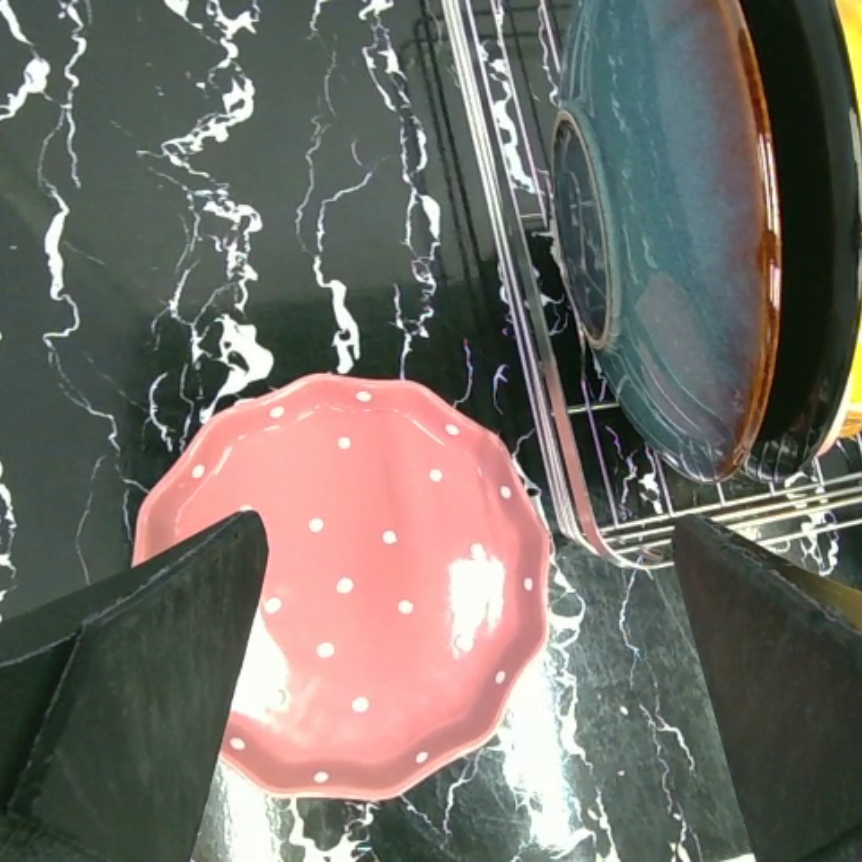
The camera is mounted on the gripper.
Q1. Between the dish rack at pixel (x=618, y=501) and the image centre, which has the smaller pixel x-coordinate, the centre or the object? Format: JSON
A1. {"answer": "the centre"}

Q2. Say the dish rack at pixel (x=618, y=501) is blown rightward. Does it drift toward the middle or the edge of the image? Format: JSON
A2. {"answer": "the edge"}

